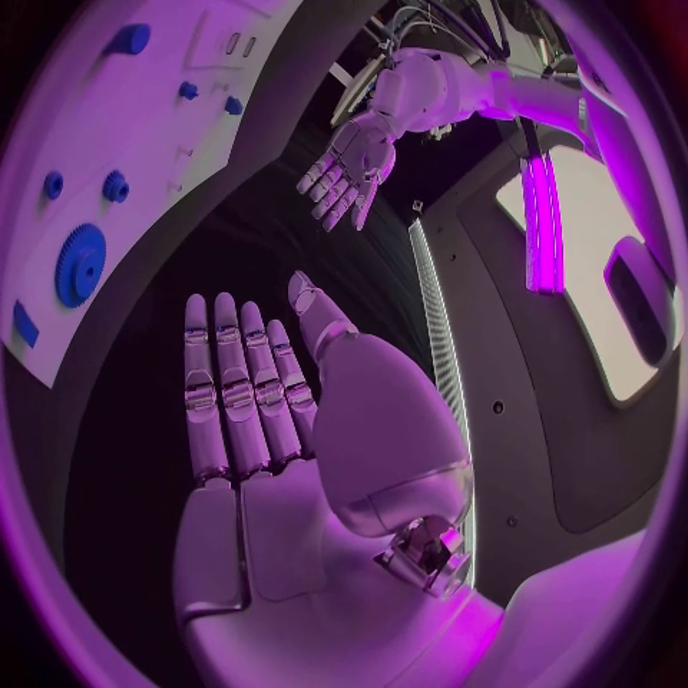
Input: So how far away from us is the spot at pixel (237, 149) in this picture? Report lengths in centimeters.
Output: 28.9
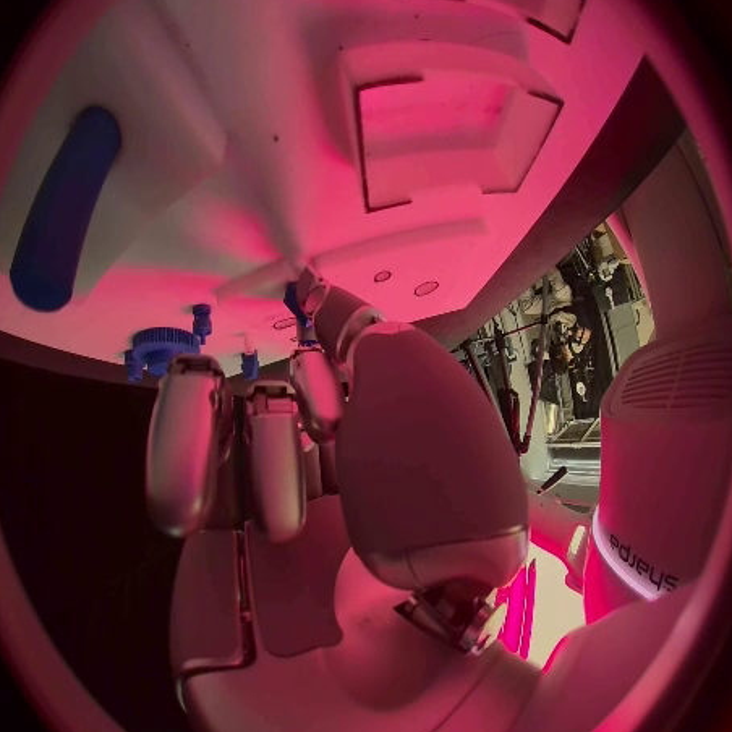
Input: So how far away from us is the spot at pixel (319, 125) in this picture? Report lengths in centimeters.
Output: 5.7
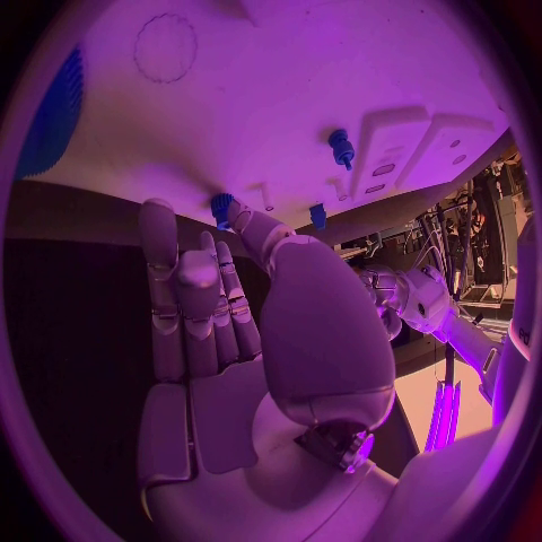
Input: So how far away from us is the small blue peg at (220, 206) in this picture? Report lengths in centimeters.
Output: 11.6
